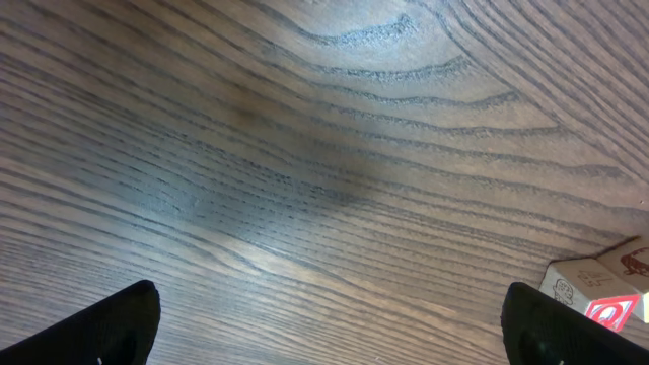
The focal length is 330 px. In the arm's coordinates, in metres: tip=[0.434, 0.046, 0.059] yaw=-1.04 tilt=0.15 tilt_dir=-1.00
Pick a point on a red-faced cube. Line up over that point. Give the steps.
Red-faced cube: at (580, 283)
Going straight down, the gripper lands at: (303, 193)
Offset right in the image ~ 0.153 m
Offset up in the image ~ -0.057 m
Image right, in the arm's axes = (cos(yaw), sin(yaw)) = (cos(-1.04), sin(-1.04)) = (0.506, -0.862)
Image up, in the arm's axes = (-sin(yaw), cos(yaw)) = (0.862, 0.506)
Move = offset right * image right + offset up * image up = 0.153 * (0.506, -0.862) + (-0.057) * (0.862, 0.506) = (0.028, -0.161) m
New position = tip + move = (0.434, 0.046) + (0.028, -0.161) = (0.462, -0.115) m
Distance to move = sqrt(0.028**2 + (-0.161)**2) = 0.163 m
Lined up before the move (within 0.02 m)? 0.163 >= 0.02, so no
